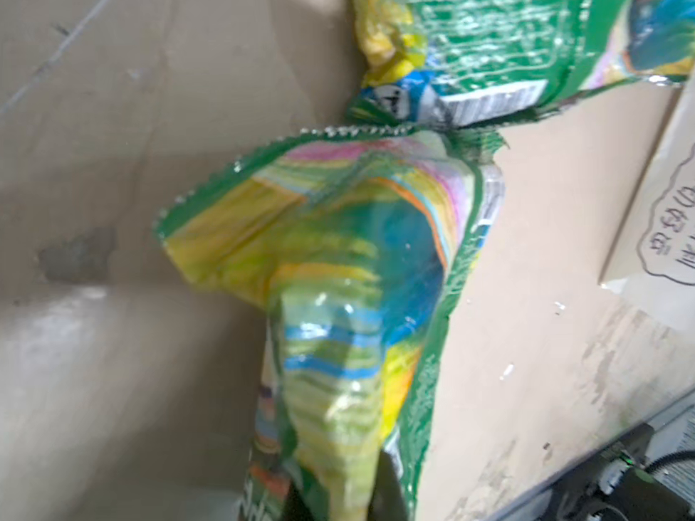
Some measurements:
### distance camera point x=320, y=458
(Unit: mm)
72

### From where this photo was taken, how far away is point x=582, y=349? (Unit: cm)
33.2

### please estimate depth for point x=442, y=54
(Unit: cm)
11.4

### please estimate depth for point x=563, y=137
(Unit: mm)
216

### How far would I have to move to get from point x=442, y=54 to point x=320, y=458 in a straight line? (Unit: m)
0.090

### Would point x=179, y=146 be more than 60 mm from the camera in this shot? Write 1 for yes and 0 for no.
1

